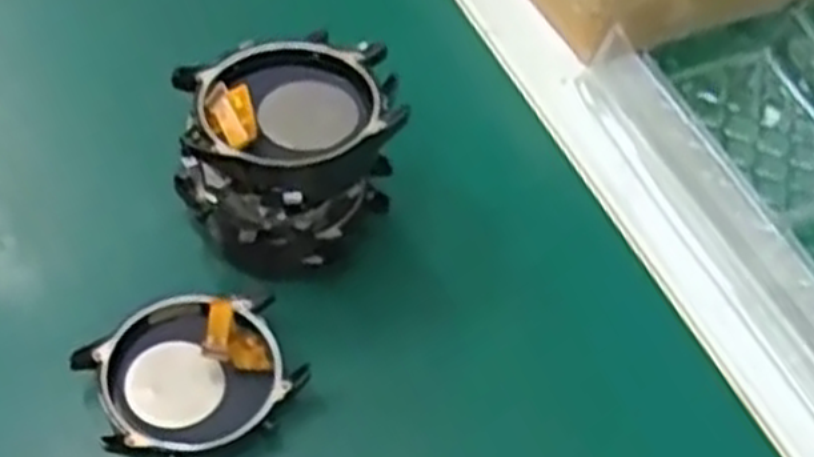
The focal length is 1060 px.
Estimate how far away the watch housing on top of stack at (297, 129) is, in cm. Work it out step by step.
Endpoints: (190, 119), (406, 119)
Real size ~ 5.4 cm
Apparent size = 406 - 190 = 216 px
Depth = focal length * real size / apparent size = 1060 * 5.4 / 216 = 26.5 cm
